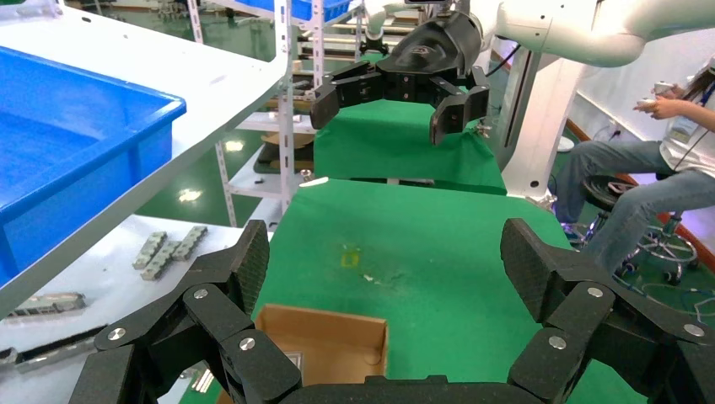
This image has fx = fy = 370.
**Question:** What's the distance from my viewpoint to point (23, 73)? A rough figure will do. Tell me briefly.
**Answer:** The distance between the lens and point (23, 73) is 0.4 metres.

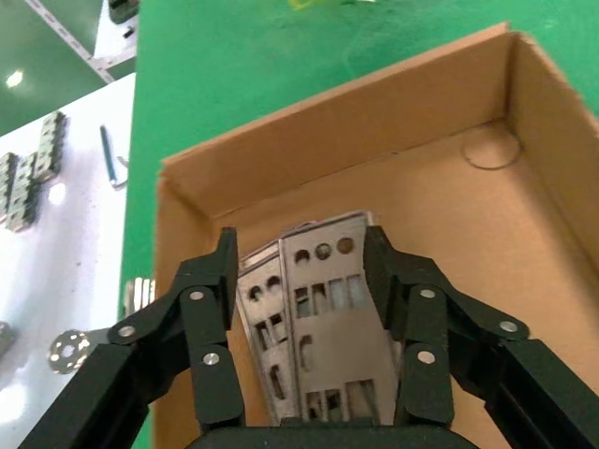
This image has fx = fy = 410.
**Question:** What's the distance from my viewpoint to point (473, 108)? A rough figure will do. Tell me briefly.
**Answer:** The distance between the lens and point (473, 108) is 0.2 metres.

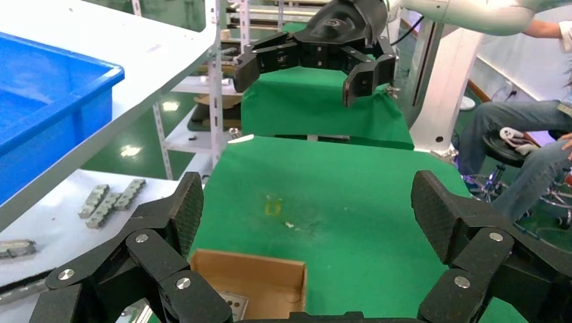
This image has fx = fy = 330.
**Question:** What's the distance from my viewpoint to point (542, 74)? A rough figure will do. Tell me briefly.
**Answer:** The distance between the lens and point (542, 74) is 2.5 metres.

